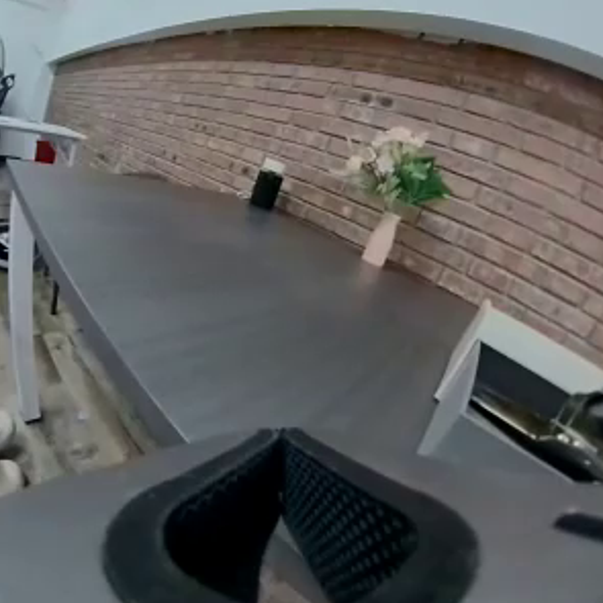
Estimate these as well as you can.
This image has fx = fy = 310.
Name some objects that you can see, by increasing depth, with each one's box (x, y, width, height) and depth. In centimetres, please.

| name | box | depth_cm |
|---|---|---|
| flower vase | [362, 211, 39, 57] | 72.8 |
| black cylindrical container | [249, 170, 33, 41] | 95.8 |

